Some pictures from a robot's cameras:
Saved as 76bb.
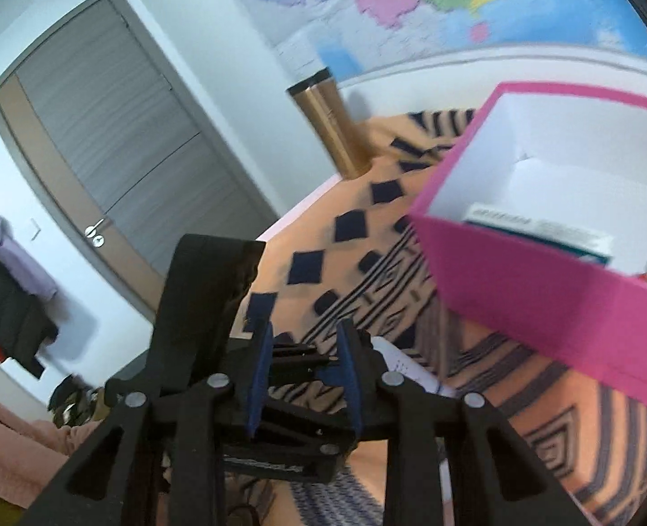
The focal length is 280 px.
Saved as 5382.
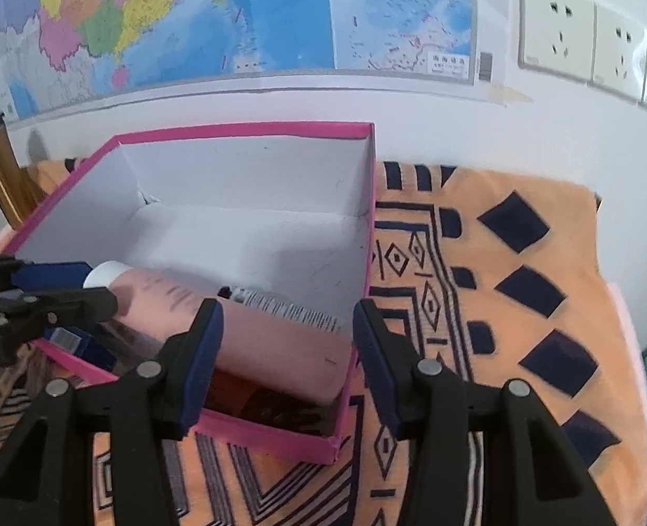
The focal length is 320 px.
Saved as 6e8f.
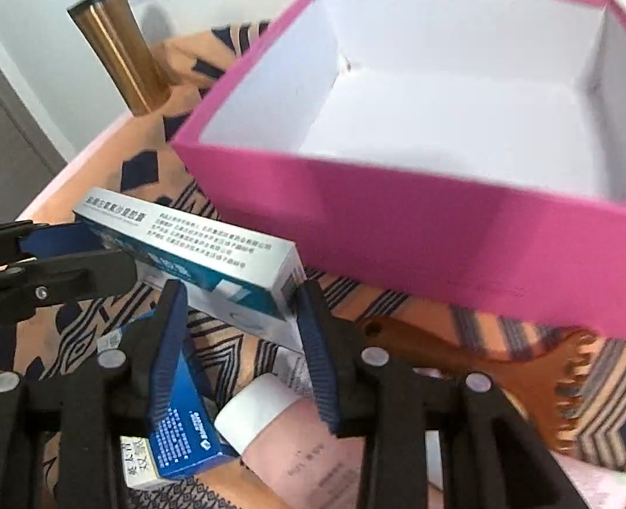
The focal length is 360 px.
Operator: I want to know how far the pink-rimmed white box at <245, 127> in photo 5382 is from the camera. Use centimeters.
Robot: It's 26 cm away.
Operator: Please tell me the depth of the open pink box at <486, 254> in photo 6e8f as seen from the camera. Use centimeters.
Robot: That's 14 cm.
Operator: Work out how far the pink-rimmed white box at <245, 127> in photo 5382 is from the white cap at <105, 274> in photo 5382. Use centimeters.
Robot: Around 18 cm, point to point.
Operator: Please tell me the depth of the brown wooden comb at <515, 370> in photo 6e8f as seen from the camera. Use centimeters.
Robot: Approximately 16 cm.
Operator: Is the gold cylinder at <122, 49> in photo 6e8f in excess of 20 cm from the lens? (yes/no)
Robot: yes
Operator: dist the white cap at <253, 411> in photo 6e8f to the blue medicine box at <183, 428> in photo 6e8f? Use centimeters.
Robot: The distance is about 4 cm.
